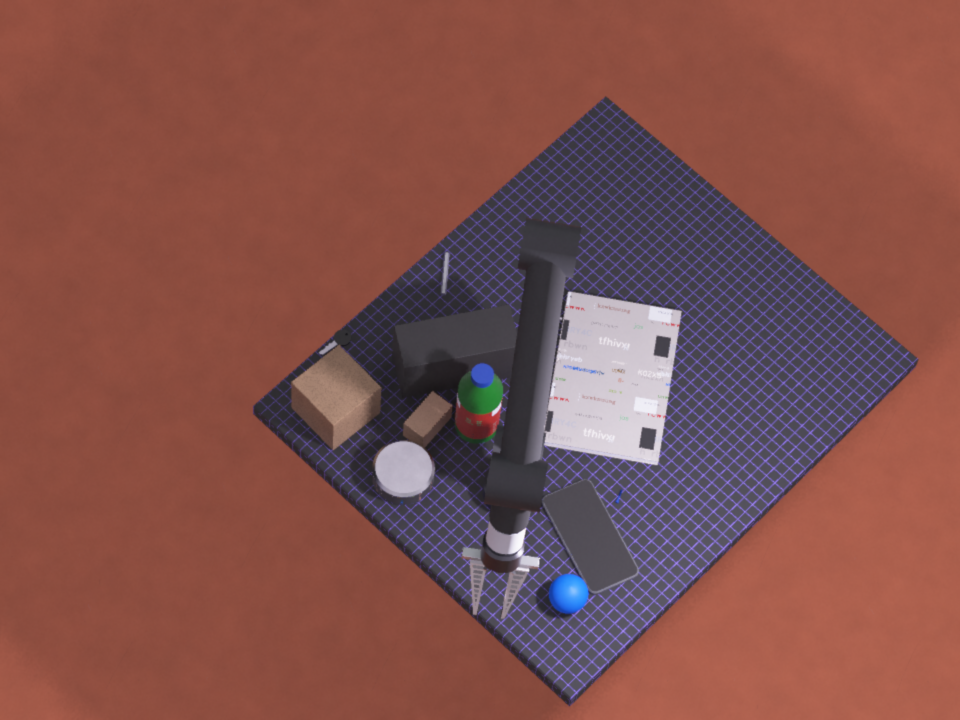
which one closer to camera, the can at (403, 472) or the surface at (523, 252)? Tell me briefly.
Answer:
Going with the surface at (523, 252).
which one closer to camera, the surface at (217, 628) or the book at (612, 378)? Tell me briefly.
Answer:
Going with the book at (612, 378).
which one closer to camera, the surface at (510, 419) or the surface at (562, 357)? Tell me briefly.
Answer:
Going with the surface at (510, 419).
which one closer to camera, the surface at (483, 55) or the ball at (568, 593)? Tell me briefly.
Answer:
Going with the ball at (568, 593).
what depth is the bottle at (478, 404) at
Answer in a sentence.
Answer:
The camera is 3.89m from the bottle at (478, 404).
Guess how far the surface at (489, 420) is from the lens. Tell me briefly.
Answer:
Around 3.93m.
